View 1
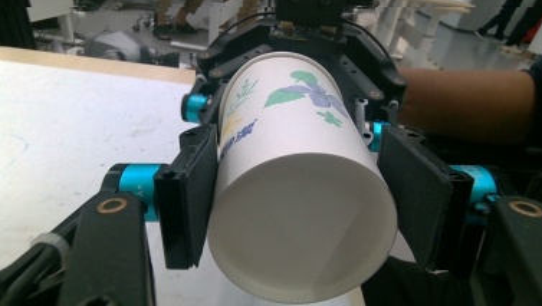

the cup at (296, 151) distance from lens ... 78 millimetres
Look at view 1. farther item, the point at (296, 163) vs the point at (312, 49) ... The point at (312, 49)
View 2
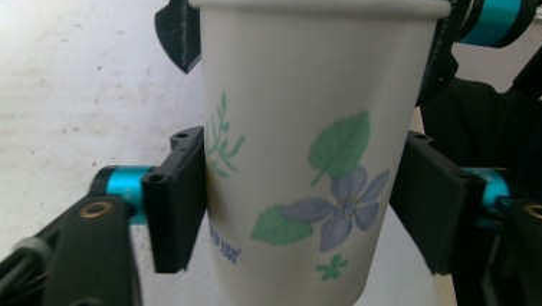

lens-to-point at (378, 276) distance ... 153 millimetres
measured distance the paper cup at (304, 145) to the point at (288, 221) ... 19 millimetres
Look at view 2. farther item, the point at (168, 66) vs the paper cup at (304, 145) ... The point at (168, 66)
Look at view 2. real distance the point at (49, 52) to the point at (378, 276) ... 246 millimetres
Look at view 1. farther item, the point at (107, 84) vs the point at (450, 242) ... The point at (107, 84)
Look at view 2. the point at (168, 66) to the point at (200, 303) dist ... 143 millimetres
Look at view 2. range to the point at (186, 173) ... 78 millimetres
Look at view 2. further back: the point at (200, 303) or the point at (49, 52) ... The point at (49, 52)
